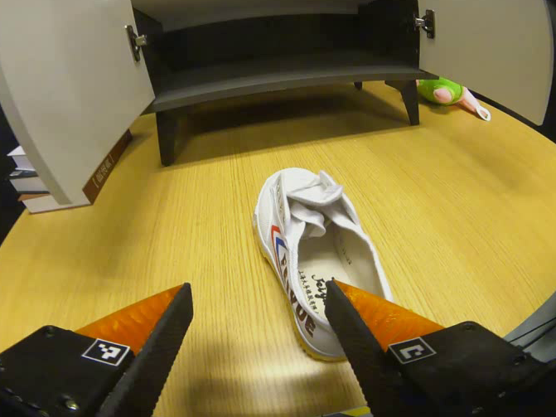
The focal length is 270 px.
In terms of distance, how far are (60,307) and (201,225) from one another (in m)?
0.236

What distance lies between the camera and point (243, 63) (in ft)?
1.573

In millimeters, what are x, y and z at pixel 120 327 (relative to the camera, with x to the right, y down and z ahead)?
(-69, 65, 94)

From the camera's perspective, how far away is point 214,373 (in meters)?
0.186

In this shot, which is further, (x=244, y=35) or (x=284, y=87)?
(x=244, y=35)

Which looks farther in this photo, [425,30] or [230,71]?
[230,71]

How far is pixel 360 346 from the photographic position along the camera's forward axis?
9.8cm

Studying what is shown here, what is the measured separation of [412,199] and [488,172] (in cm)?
17.1

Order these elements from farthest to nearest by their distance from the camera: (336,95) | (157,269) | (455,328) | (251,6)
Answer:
(336,95) > (251,6) > (157,269) > (455,328)

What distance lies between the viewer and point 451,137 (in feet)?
1.310

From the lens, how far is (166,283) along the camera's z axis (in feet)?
0.858

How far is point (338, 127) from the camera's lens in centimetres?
46.5

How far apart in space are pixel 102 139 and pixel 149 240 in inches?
6.28

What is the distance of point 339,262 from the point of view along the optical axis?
238mm

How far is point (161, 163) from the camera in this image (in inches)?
17.55

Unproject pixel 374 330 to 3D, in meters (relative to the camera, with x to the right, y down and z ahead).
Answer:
(0.044, 0.064, 0.103)

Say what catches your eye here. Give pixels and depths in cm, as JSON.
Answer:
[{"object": "wooden floor", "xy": [134, 231], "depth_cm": 32.2}]

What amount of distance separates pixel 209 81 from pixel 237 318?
39.4cm
